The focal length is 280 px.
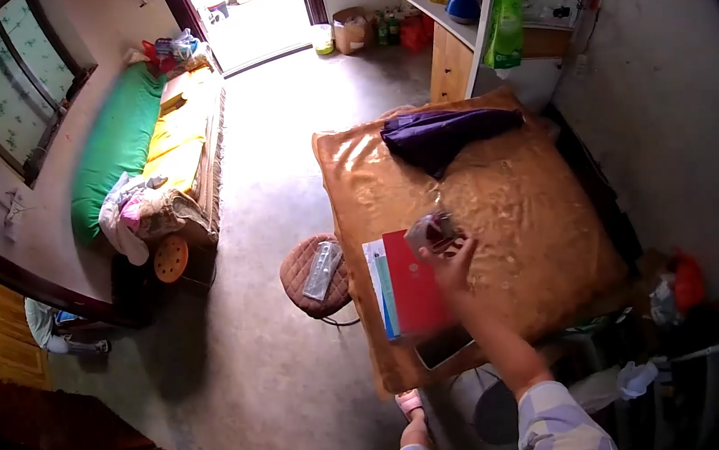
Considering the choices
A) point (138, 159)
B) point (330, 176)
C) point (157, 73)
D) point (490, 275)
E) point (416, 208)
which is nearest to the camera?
point (490, 275)

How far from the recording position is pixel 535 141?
0.915 meters

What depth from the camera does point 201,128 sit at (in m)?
1.743

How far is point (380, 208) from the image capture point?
0.772 meters

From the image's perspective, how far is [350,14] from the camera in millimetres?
2196

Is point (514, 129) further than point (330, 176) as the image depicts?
Yes

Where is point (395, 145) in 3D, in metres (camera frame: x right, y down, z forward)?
(0.110, -0.240, 0.813)

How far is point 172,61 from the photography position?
192.2cm

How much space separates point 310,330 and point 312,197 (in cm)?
82.8

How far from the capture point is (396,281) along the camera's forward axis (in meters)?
0.592

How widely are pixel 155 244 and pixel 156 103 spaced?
1514 millimetres

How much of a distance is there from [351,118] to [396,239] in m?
1.748

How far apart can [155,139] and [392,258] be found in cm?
225.8

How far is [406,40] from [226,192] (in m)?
2.743

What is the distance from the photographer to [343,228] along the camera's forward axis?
2.505 feet

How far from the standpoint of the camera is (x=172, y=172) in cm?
149.5

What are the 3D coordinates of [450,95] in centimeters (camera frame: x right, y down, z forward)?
(56.2, -78.4, 148.8)

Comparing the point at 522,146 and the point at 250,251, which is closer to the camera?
the point at 522,146

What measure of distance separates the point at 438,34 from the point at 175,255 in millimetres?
2029

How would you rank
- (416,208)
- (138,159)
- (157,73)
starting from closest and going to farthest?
(416,208) → (138,159) → (157,73)

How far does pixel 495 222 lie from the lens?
71.8cm

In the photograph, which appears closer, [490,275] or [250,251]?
[490,275]

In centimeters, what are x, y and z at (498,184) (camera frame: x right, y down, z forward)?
(43.3, -12.4, 77.5)
